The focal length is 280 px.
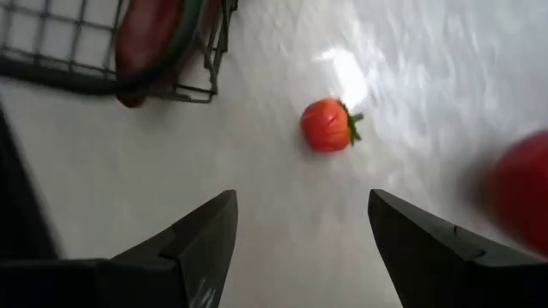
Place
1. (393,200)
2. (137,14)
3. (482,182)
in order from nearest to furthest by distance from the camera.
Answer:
(393,200), (137,14), (482,182)

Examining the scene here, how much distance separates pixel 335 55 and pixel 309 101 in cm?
3.4

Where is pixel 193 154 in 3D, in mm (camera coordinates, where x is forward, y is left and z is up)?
(181, 52, -1)

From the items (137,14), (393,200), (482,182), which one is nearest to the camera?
(393,200)

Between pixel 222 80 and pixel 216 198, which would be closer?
pixel 216 198

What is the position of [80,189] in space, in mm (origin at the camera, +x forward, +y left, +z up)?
(184, 128, -23)

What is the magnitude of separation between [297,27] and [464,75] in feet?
0.368

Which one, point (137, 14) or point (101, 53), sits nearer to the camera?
point (137, 14)

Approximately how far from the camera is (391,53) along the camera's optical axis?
0.582 ft

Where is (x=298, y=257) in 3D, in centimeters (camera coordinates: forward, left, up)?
(17.6, -1.5, -6.6)

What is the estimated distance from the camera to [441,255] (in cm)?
6.4

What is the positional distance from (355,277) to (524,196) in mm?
101

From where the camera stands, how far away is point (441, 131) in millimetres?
175

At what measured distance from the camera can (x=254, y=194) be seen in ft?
0.585

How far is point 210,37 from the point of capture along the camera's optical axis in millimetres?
180

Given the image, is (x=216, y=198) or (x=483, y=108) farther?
(x=483, y=108)

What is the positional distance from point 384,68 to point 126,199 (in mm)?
188

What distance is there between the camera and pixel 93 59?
186 mm

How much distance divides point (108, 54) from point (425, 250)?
0.689 feet

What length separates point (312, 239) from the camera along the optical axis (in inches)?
6.93

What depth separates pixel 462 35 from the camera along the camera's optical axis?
0.578 ft

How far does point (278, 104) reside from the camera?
7.05 inches

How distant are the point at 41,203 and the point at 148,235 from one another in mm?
75
